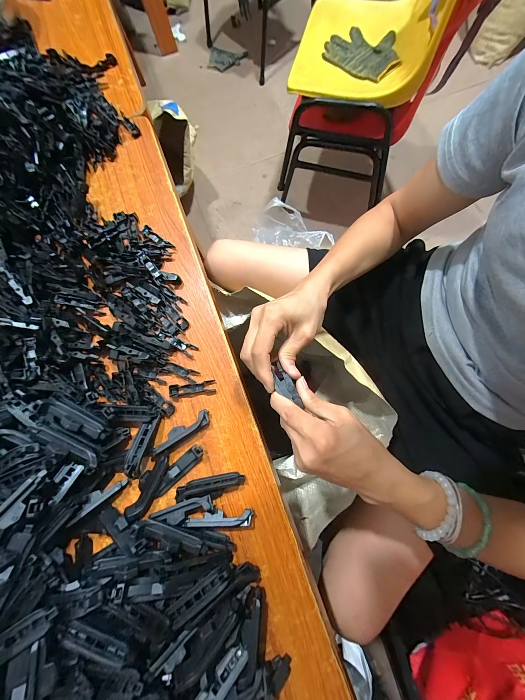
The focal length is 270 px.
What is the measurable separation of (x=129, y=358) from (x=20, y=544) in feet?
0.597

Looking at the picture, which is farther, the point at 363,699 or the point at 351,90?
the point at 351,90

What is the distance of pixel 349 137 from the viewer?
2.431ft

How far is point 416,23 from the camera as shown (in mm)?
677

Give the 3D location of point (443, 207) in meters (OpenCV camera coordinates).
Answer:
(0.214, -0.170, 0.304)

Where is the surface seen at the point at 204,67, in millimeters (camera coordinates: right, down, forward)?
(-284, -1405, 1295)

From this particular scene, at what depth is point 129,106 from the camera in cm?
41.6

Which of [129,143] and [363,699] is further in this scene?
[363,699]

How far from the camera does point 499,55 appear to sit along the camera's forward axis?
1178 millimetres

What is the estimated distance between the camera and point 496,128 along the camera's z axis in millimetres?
209

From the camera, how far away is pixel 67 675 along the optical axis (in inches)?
9.09

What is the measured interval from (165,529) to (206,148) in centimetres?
137.7

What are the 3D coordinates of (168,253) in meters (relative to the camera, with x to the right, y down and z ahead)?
(-0.126, -0.130, 0.358)

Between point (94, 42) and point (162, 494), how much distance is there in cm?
74.7

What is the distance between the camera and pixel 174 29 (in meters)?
1.373

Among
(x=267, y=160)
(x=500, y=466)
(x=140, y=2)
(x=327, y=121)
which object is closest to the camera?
(x=500, y=466)

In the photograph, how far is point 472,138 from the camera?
0.232m

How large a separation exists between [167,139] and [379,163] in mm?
778

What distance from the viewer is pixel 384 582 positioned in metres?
0.326

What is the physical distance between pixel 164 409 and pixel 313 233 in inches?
28.00

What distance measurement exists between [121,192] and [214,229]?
0.734m

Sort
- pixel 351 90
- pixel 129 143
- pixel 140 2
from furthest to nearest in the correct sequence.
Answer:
pixel 140 2 > pixel 351 90 > pixel 129 143

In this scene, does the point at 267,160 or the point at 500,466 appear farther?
the point at 267,160
